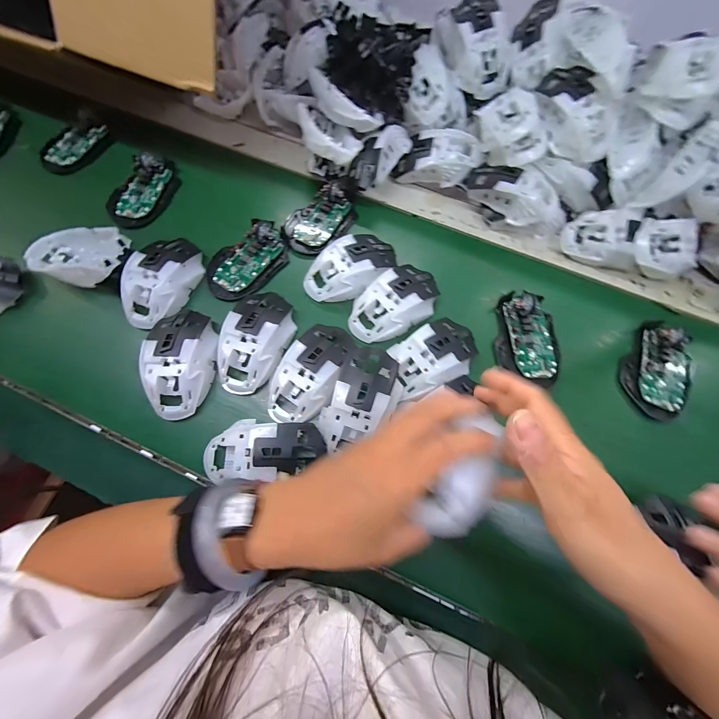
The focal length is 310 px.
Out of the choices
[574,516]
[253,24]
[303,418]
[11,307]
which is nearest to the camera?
[574,516]

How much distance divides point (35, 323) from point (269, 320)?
304 mm

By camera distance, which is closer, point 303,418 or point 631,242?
point 303,418

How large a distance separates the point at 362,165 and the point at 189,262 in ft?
0.792

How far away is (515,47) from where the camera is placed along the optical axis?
382mm

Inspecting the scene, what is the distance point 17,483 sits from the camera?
0.666 m

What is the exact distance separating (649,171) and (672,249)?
9.2 cm

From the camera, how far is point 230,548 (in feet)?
0.595

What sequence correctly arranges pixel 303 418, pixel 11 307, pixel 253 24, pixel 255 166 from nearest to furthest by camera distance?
pixel 303 418, pixel 11 307, pixel 253 24, pixel 255 166

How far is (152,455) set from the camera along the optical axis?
310 millimetres

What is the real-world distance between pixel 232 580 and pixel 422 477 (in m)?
0.135

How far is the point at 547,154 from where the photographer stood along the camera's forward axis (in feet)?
1.234

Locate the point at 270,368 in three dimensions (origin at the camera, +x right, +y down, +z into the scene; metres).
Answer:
(-0.092, 0.010, 0.323)

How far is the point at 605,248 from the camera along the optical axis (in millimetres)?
371

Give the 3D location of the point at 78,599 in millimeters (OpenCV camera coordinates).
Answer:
(-174, 148, 192)

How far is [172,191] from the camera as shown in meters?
0.415

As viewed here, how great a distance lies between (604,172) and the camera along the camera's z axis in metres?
0.355

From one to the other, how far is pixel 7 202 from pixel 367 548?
0.608 meters

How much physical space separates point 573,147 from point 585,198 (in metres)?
0.062

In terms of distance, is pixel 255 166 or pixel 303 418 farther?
pixel 255 166

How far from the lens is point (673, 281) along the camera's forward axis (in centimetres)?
39.2

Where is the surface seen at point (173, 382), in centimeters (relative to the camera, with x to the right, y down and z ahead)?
(-18.5, 2.3, 31.0)

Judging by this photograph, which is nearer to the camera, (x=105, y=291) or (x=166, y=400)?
(x=166, y=400)
